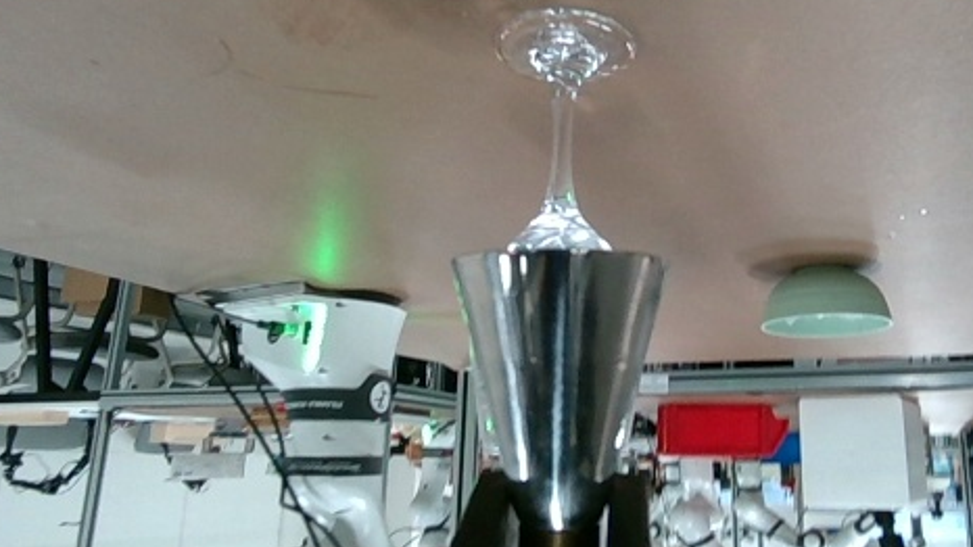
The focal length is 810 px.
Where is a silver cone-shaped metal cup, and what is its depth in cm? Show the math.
Pixel: (558, 320)
Edges: (558, 251), (558, 531)
Span in pixels = 531 - 251 = 280 px
Physical span ≈ 4.7 cm
Distance from the camera = focal length × physical span / span in pixels = 810 × 4.7 / 280 = 13.6 cm
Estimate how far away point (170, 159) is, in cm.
54.5
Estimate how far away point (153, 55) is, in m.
0.41
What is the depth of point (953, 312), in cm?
105.1
